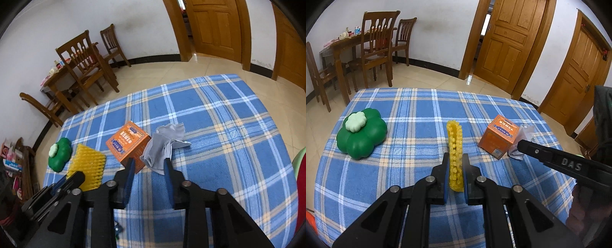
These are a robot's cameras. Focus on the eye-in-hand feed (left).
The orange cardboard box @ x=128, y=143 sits 0.139 m from the camera.
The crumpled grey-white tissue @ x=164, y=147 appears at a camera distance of 0.142 m.
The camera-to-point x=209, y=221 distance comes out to 0.093 m.
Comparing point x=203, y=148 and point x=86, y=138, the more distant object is point x=86, y=138.
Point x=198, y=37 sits 1.267 m from the camera.
